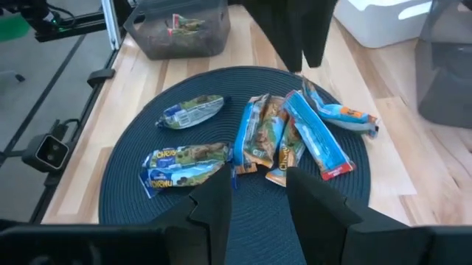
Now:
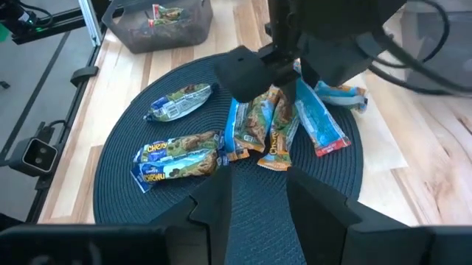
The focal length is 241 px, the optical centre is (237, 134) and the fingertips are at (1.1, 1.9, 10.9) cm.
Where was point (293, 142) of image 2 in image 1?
[300, 163]
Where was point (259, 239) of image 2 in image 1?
[263, 255]
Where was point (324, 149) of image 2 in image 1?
[331, 173]
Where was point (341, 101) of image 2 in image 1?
[352, 127]
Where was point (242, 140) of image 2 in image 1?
[251, 155]
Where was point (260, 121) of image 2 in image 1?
[270, 137]
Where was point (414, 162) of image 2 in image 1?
[423, 191]
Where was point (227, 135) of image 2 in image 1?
[236, 148]
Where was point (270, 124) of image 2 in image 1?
[279, 140]
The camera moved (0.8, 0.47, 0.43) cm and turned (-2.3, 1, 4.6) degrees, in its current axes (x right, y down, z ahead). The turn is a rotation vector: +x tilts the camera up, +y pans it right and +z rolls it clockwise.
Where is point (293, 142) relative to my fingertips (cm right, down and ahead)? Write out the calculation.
Same point in image 1: (300, 163)
Lens distortion: small
Corrected for the turn = (300, 163) rotated by (2.3, -1, -4.6) degrees = (297, 148)
Parallax in y = 148 - 142 = 6 px, too small to triangulate
Estimated depth ≈ 31.8 cm
Right of the camera = (x - centre x) × depth / focal length = (293 - 237) × 31.8 / 241 = 7.4 cm
Down from the camera = (y - centre y) × depth / focal length = (142 - 134) × 31.8 / 241 = 1.1 cm
From the fingertips = (right, down, depth) - fingertips = (7.4, 1.1, 31.8) - (1.1, 1.9, 10.9) = (6.3, -0.8, 20.9) cm
If I closed now, would that point be between the fingertips? no
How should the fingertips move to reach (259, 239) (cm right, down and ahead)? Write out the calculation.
Same point in image 1: (263, 255)
Lens distortion: small
Corrected for the turn = (263, 255) rotated by (2.3, -1, -4.6) degrees = (267, 241)
Parallax in x = 267 - 259 = 8 px, too small to triangulate
Estimated depth ≈ 26.3 cm
Right of the camera ≈ 2.5 cm
Down from the camera ≈ 11.6 cm
From the fingertips = (right, down, depth) - fingertips = (2.5, 11.6, 26.3) - (1.1, 1.9, 10.9) = (1.4, 9.7, 15.4) cm
If I closed now, would that point be between the fingertips? no
